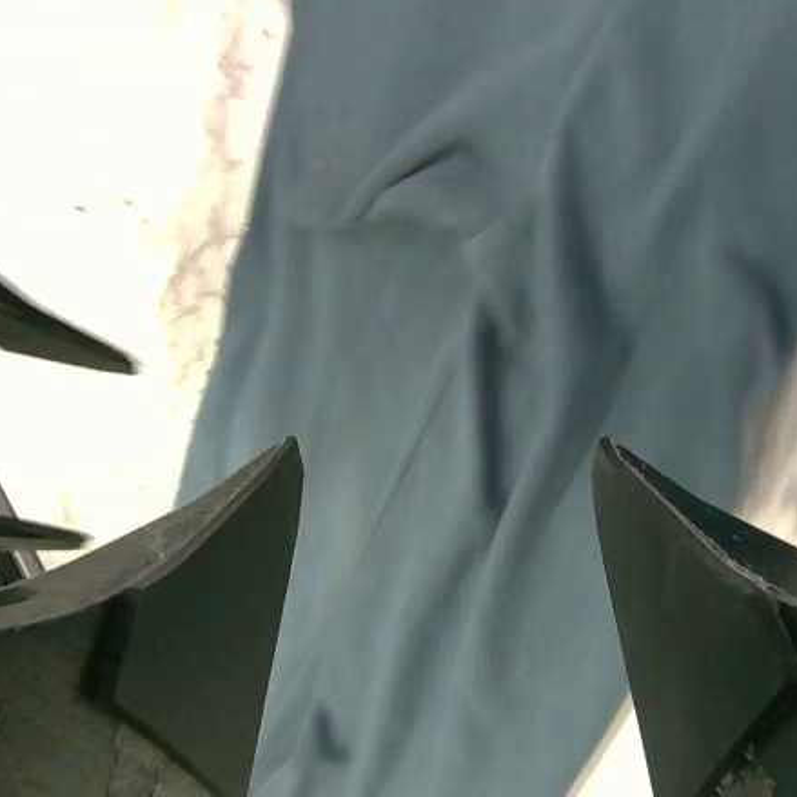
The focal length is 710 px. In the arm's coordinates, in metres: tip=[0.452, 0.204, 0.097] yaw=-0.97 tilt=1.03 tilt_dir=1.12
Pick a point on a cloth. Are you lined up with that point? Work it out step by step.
Cloth: at (576, 162)
Going straight down, the gripper lands at: (600, 429)
Offset right in the picture ≈ -0.005 m
Offset up in the picture ≈ 0.076 m
Picture right, in the arm's axes = (cos(yaw), sin(yaw)) = (cos(-0.97), sin(-0.97)) = (0.565, -0.825)
Picture up, in the arm's axes = (-sin(yaw), cos(yaw)) = (0.825, 0.565)
Move = offset right · picture right + offset up · picture up = -0.005 · (0.565, -0.825) + 0.076 · (0.825, 0.565) = (0.060, 0.047) m
New position = tip + move = (0.452, 0.204) + (0.060, 0.047) = (0.512, 0.251) m
Distance to move = √(0.060² + 0.047²) = 0.076 m
Lined up (within 0.02 m)? 0.076 ≥ 0.02, so no
